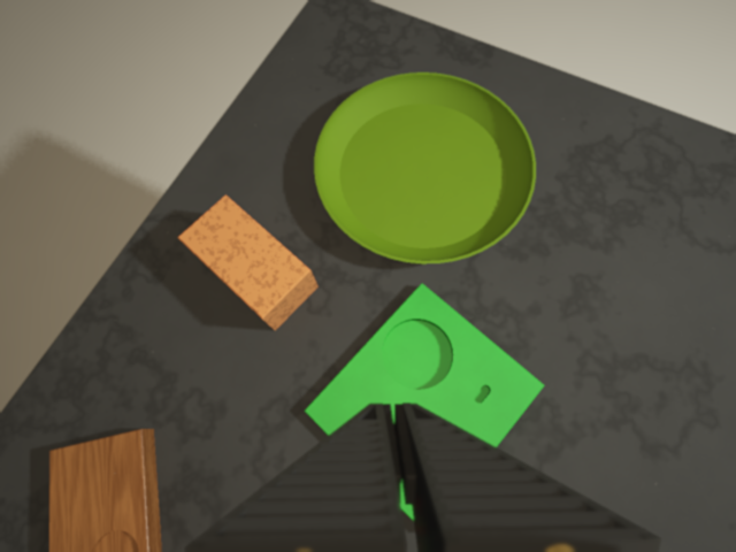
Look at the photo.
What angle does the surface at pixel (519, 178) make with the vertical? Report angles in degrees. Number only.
49

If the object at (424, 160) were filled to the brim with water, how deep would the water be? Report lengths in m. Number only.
0.015

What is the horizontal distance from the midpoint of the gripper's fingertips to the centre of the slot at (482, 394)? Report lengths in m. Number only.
0.063

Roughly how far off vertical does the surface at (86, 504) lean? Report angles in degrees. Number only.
90

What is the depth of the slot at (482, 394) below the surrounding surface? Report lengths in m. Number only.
0.005

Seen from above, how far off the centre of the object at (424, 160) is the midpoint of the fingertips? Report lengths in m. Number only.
0.183

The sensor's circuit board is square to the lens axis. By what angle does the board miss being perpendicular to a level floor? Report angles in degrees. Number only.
71

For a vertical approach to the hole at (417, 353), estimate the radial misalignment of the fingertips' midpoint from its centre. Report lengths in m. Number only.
0.047

